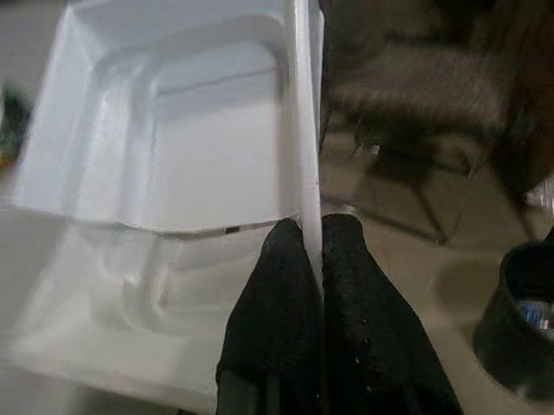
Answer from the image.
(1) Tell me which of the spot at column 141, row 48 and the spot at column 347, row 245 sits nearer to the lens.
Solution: spot at column 347, row 245
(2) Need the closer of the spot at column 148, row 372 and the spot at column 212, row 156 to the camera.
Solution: spot at column 148, row 372
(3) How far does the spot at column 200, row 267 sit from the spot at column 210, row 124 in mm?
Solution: 65
